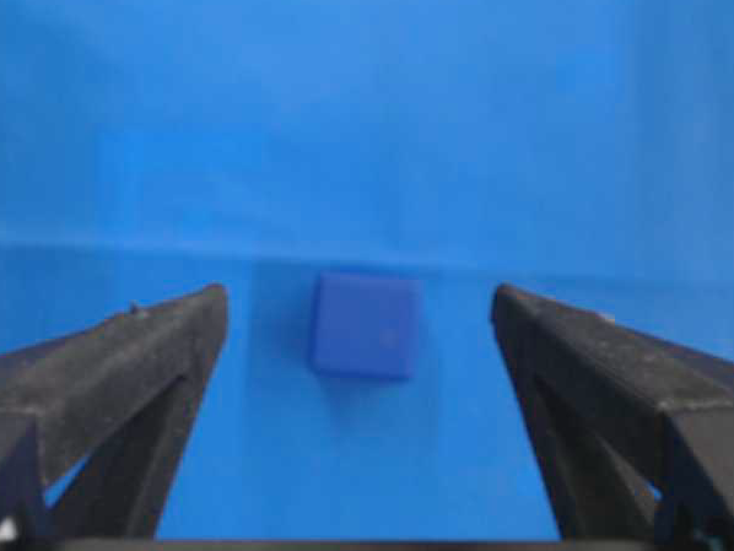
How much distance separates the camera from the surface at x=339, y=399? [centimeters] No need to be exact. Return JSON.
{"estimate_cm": 32}
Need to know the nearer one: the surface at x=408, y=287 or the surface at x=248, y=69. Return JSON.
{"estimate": "surface at x=408, y=287"}
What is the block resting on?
It is resting on a bright blue surface that looks like a creased sheet.
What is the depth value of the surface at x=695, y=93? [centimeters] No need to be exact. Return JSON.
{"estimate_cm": 34}
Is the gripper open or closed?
The gripper is open.
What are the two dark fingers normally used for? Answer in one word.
Grasping
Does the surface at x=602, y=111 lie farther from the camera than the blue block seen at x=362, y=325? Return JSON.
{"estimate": true}
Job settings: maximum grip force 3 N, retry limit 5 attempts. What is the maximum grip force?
The maximum grip force is 3 N.
